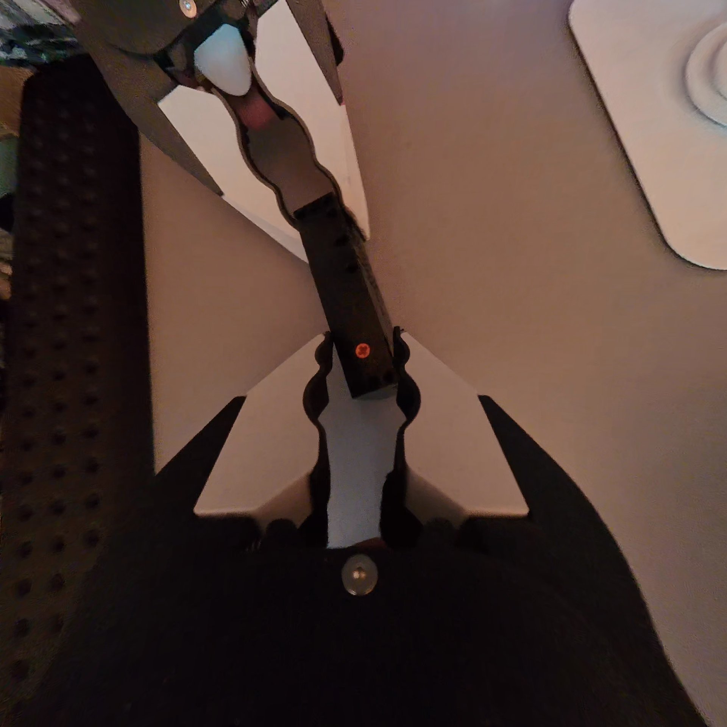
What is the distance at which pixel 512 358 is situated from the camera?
0.19 meters

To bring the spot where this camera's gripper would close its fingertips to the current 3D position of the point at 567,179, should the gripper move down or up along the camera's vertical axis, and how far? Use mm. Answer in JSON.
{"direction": "up", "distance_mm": 105}

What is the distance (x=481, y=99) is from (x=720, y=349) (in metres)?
0.22

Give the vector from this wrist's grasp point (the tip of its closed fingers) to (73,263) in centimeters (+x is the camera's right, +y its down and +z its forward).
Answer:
(-21.3, -5.8, 7.1)

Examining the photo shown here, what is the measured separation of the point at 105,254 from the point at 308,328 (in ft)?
0.53

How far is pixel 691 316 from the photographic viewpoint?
0.17 metres

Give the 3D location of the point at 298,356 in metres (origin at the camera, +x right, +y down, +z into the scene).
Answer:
(-0.024, -0.002, 0.111)

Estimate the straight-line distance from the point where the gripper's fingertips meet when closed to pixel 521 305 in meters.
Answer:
0.11

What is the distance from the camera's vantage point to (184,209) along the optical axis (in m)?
0.24

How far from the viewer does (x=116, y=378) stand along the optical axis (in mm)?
206

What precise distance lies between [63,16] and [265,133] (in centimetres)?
12.9

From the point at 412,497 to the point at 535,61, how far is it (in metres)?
0.31

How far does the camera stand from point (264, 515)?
0.205 ft

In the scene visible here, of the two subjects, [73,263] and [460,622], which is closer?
[460,622]

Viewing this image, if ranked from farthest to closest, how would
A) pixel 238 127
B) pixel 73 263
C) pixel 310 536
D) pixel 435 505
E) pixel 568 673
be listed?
pixel 73 263 > pixel 310 536 > pixel 238 127 > pixel 435 505 > pixel 568 673

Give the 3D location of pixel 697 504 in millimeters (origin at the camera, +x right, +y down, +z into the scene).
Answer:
(173, 73, 159)

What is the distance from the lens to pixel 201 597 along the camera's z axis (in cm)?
4.7

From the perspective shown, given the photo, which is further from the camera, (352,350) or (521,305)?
(521,305)

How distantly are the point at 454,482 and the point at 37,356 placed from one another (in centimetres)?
28.8

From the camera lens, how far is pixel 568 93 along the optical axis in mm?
209

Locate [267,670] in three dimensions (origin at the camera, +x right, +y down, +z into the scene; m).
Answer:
(-0.013, 0.040, 0.040)

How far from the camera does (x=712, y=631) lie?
0.15 meters

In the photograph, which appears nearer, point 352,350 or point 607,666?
point 607,666

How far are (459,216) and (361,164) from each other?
83 millimetres

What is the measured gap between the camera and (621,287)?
183 mm

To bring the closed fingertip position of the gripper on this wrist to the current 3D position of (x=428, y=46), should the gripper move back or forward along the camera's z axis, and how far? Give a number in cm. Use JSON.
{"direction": "forward", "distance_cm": 8.1}

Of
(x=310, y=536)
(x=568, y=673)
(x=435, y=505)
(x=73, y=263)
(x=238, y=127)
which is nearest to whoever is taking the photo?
(x=568, y=673)
